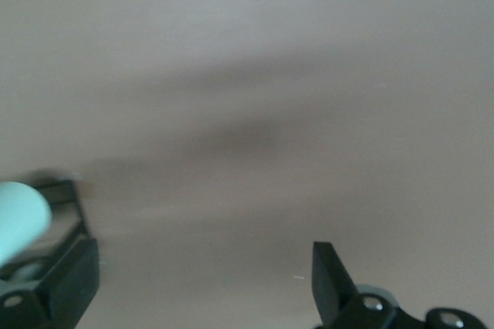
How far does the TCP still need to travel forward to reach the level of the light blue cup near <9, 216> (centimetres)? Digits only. 19.1
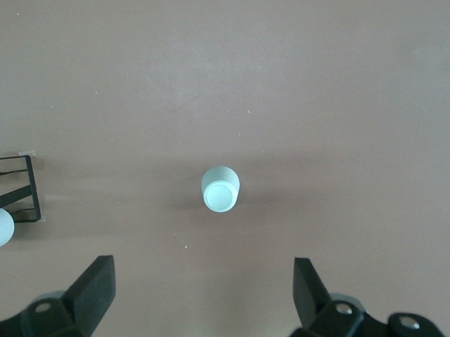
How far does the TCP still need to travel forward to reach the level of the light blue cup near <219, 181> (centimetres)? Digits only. 34.8
